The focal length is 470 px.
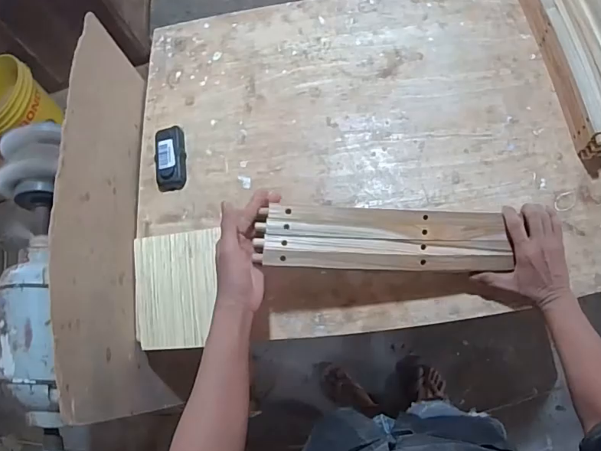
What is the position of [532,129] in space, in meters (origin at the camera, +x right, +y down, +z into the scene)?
(0.378, -0.146, 0.689)

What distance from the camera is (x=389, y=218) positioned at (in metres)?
0.614

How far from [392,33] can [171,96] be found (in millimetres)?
411

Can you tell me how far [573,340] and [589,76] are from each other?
414mm

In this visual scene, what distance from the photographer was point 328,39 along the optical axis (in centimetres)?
78.4

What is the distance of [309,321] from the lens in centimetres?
66.7

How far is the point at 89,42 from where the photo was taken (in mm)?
611

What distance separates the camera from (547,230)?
23.03 inches

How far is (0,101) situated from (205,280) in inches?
50.85

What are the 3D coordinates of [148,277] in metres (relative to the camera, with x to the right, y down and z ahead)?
(-0.240, 0.087, 0.721)

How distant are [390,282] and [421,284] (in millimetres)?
44

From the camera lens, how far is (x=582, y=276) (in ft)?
2.038

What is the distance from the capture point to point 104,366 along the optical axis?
0.598m

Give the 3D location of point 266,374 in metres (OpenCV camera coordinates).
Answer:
(-0.105, 0.473, 1.435)

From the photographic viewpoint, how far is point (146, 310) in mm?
705

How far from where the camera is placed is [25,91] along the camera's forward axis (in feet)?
4.922
